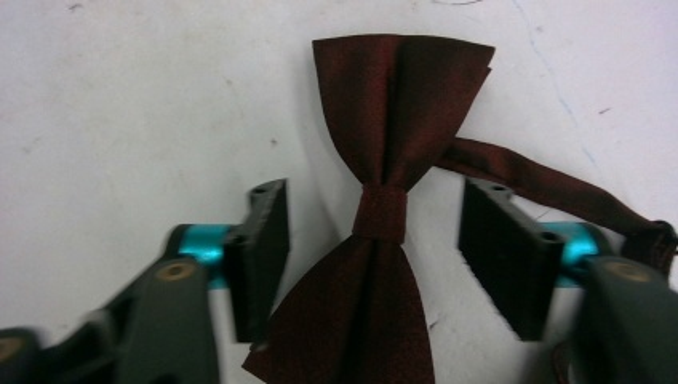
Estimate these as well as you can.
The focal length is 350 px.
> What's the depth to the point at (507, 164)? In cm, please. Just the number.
11.8
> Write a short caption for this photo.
A robot gripper is poised around a dark red bow tie on a white surface.
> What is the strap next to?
The right gripper jaw
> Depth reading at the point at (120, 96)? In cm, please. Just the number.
12.1
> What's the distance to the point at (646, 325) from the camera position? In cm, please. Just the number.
5.0
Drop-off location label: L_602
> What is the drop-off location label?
The drop-off location label is L_602.
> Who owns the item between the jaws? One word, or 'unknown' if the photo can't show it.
Unknown
